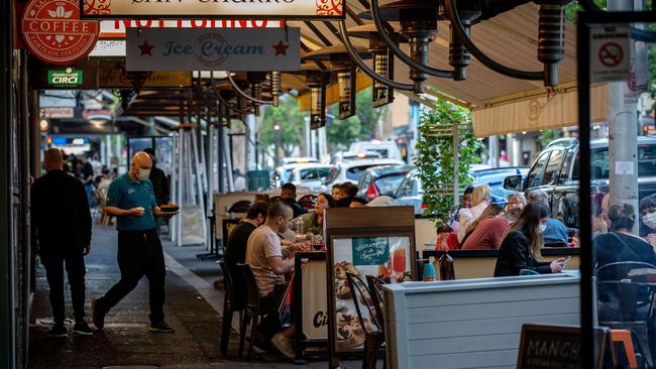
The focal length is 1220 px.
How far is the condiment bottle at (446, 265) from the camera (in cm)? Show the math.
Endpoints: (445, 250), (448, 280)
True span ≈ 21.6 cm
Span in the image = √((448 − 445)² + (280 − 250)²) = 30 px
Distance from the camera = focal length × true span ÷ span in the image = 1220 × 21.6 ÷ 30 = 878.4 cm
